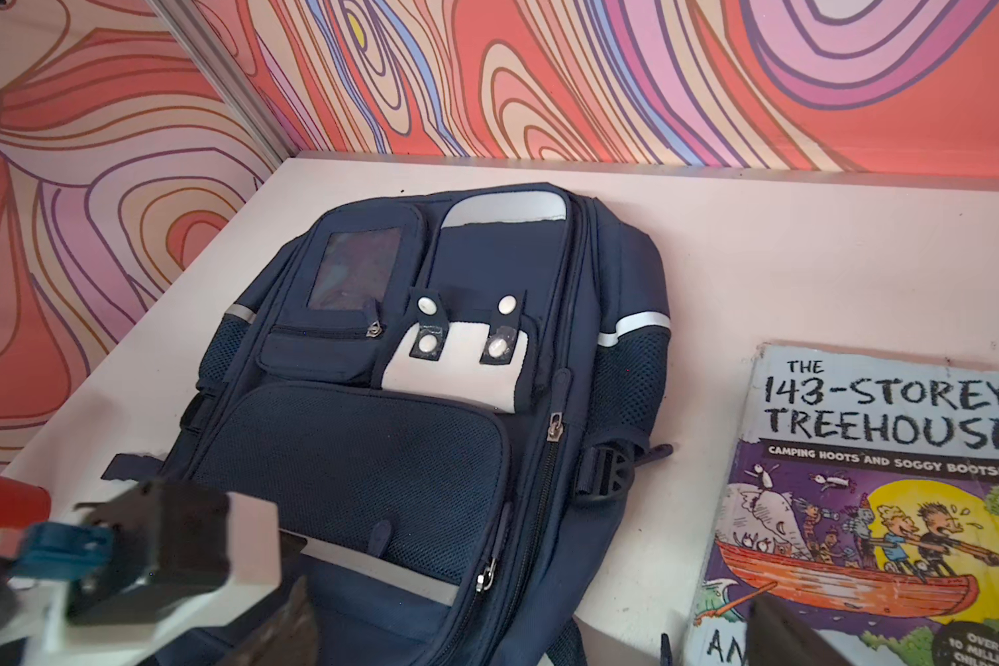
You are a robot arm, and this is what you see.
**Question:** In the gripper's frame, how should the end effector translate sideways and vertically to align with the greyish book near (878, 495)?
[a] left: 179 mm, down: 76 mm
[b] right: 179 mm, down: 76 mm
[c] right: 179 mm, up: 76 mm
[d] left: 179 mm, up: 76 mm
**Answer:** [b]

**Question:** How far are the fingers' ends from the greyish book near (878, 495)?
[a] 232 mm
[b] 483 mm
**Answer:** [a]

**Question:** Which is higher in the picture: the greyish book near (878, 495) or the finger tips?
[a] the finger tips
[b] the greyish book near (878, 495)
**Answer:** [b]

